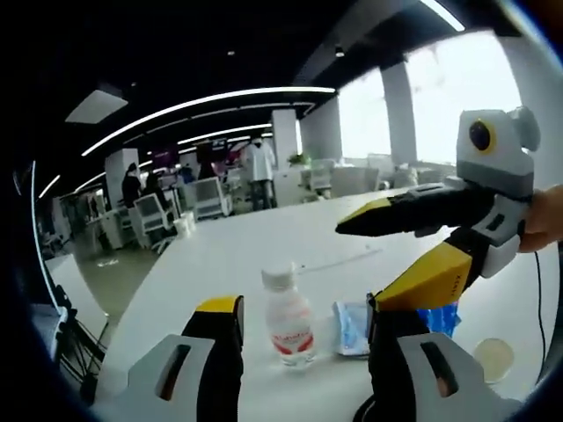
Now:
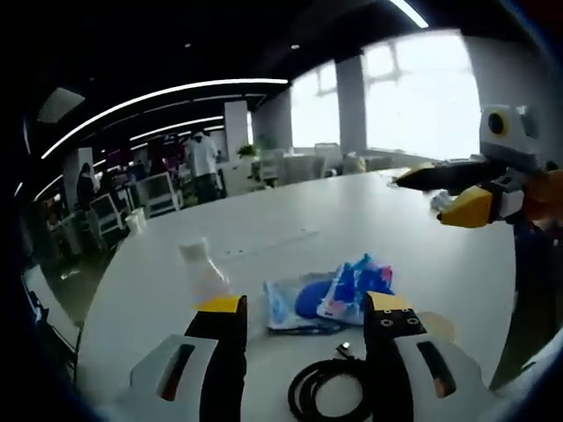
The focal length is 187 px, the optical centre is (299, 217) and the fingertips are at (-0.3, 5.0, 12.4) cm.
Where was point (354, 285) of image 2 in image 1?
[429, 311]
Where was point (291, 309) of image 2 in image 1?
[361, 334]
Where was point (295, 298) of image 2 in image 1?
[364, 321]
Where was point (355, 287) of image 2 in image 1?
[431, 317]
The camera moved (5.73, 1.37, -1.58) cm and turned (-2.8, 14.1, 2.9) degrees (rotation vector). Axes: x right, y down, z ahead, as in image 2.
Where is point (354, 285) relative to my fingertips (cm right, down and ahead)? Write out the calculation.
Same point in image 1: (429, 311)
Lens distortion: too large to triangulate
Estimated depth ≈ 26.8 cm
Right of the camera ≈ 8.6 cm
Down from the camera ≈ 10.5 cm
Offset = (right, down, depth) − fingertips = (8.6, 10.5, 26.8) − (-0.3, 5.0, 12.4) = (8.9, 5.5, 14.4) cm
Between the fingers? no
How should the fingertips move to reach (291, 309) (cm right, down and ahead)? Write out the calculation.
Same point in image 1: (361, 334)
Lens distortion: too large to triangulate
Estimated depth ≈ 28.3 cm
Right of the camera ≈ -1.4 cm
Down from the camera ≈ 15.3 cm
Offset = (right, down, depth) − fingertips = (-1.4, 15.3, 28.3) − (-0.3, 5.0, 12.4) = (-1.1, 10.3, 15.9) cm
Between the fingers? no
